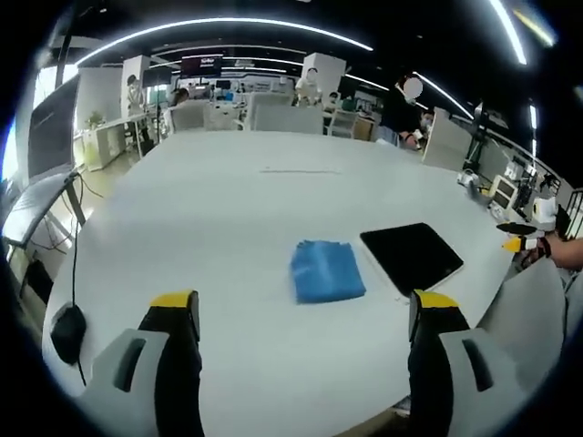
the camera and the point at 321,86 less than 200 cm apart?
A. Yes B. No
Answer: B.
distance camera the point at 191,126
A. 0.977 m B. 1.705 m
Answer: B.
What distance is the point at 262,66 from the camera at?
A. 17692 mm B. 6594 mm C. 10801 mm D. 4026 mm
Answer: D.
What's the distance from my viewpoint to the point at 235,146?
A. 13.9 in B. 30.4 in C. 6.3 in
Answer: B.
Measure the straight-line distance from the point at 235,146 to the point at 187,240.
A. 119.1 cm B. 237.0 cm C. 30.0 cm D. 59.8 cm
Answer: D.
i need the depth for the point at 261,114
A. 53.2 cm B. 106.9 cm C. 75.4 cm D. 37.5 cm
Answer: B.
